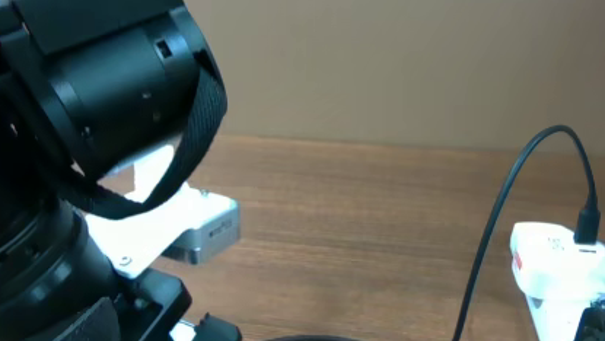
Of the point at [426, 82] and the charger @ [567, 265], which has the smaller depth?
Of the point at [426, 82] and the charger @ [567, 265], the lower depth value goes to the charger @ [567, 265].
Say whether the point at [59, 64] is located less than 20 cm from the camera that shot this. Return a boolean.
true
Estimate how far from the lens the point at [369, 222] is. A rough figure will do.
The distance from the camera to the point at [369, 222] is 46 cm.
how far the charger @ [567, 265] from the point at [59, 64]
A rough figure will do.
The distance of the charger @ [567, 265] from the point at [59, 64] is about 32 cm.
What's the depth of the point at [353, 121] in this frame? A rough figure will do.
The point at [353, 121] lies at roughly 63 cm from the camera.
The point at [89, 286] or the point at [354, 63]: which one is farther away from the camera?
Between the point at [89, 286] and the point at [354, 63], the greater distance from the camera belongs to the point at [354, 63].
